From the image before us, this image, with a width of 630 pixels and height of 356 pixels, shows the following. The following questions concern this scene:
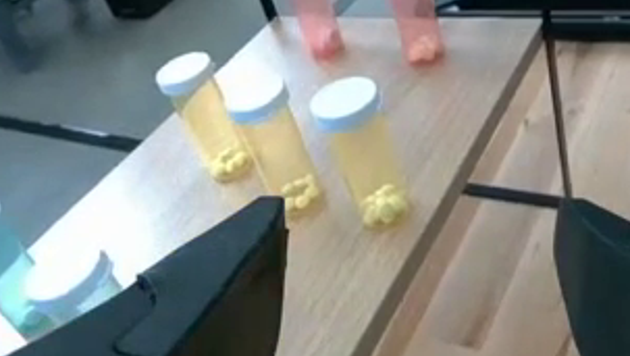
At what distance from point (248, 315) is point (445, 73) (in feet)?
0.95

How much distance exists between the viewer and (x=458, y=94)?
1.101 ft

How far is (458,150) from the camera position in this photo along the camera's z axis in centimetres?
30.3

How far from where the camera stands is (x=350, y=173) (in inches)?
10.65

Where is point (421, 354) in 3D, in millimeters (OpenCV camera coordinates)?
(63, 104, 405)

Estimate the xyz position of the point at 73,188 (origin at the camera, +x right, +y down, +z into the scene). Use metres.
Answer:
(-0.781, 0.029, 2.281)

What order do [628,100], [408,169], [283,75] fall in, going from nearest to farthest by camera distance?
1. [408,169]
2. [283,75]
3. [628,100]

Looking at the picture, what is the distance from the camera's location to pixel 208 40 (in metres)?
2.82

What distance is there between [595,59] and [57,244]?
0.45 m

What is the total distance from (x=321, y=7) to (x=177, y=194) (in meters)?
0.14

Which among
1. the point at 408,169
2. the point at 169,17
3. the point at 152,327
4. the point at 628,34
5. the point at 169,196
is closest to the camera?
the point at 152,327

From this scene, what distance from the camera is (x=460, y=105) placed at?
32.9cm

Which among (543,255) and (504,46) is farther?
(543,255)

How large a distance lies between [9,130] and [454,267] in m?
2.68

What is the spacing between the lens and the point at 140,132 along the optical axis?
2.41m

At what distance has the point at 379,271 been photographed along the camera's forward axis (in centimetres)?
26.5

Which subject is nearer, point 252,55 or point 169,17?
point 252,55

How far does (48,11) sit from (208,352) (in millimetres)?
4034

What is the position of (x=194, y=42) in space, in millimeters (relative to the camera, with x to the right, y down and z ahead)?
(-503, -571, 2848)

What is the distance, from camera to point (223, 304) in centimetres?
7.3

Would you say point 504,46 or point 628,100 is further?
point 628,100

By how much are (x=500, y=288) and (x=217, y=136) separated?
0.672ft

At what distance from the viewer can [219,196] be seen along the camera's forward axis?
1.103 feet
